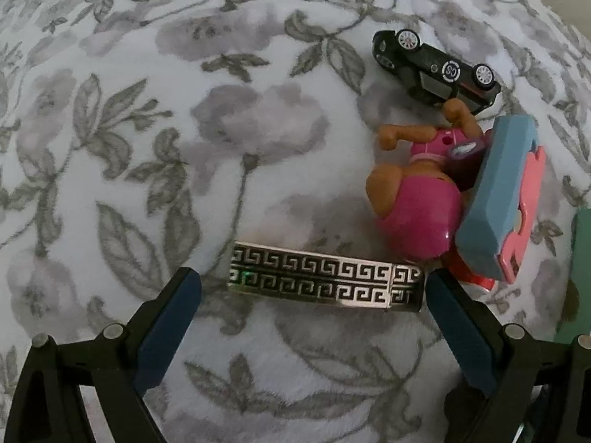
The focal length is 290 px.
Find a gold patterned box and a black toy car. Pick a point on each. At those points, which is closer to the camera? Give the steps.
Gold patterned box: at (261, 270), depth ≈ 10.7 cm
Black toy car: at (432, 77), depth ≈ 12.9 cm
Depths: 10.7 < 12.9
Closer: gold patterned box
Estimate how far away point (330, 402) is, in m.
0.107
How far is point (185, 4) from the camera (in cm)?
15.9
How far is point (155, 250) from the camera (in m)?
0.118
